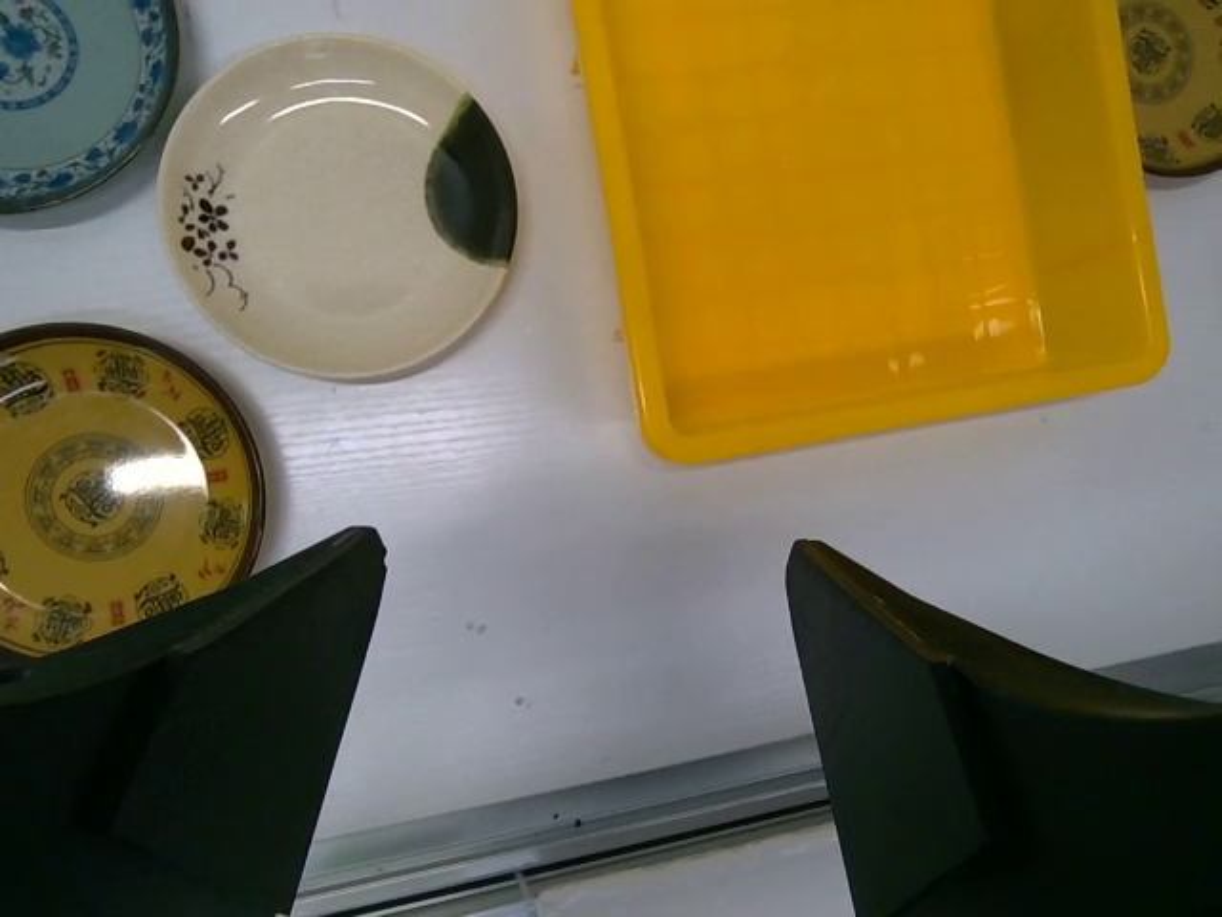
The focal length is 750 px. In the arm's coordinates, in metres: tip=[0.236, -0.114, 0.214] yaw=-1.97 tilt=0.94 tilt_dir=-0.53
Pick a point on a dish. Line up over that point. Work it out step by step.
Dish: pixel (340, 195)
Spot straight below the gripper: (525, 520)
Offset right in the picture ≈ -0.087 m
Offset up in the picture ≈ 0.147 m
Picture right, in the arm's axes = (cos(yaw), sin(yaw)) = (cos(-1.97), sin(-1.97)) = (-0.389, -0.921)
Picture up, in the arm's axes = (-sin(yaw), cos(yaw)) = (0.921, -0.389)
Move = offset right × picture right + offset up × picture up = -0.087 × (-0.389, -0.921) + 0.147 × (0.921, -0.389) = (0.169, 0.023) m
New position = tip + move = (0.236, -0.114) + (0.169, 0.023) = (0.405, -0.091) m
Distance to move = √(0.169² + 0.023²) = 0.171 m
Lined up before moving (within 0.02 m)? 0.171 ≥ 0.02, so no
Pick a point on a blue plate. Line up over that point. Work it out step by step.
Blue plate: pixel (86, 65)
Spot straight below the gripper: (525, 520)
Offset right in the picture ≈ -0.192 m
Offset up in the picture ≈ 0.195 m
Picture right, in the arm's axes = (cos(yaw), sin(yaw)) = (cos(-1.97), sin(-1.97)) = (-0.389, -0.921)
Picture up, in the arm's axes = (-sin(yaw), cos(yaw)) = (0.921, -0.389)
Move = offset right × picture right + offset up × picture up = -0.192 × (-0.389, -0.921) + 0.195 × (0.921, -0.389) = (0.254, 0.101) m
New position = tip + move = (0.236, -0.114) + (0.254, 0.101) = (0.490, -0.013) m
Distance to move = √(0.254² + 0.101²) = 0.273 m
Lined up before moving (within 0.02 m)? 0.273 ≥ 0.02, so no
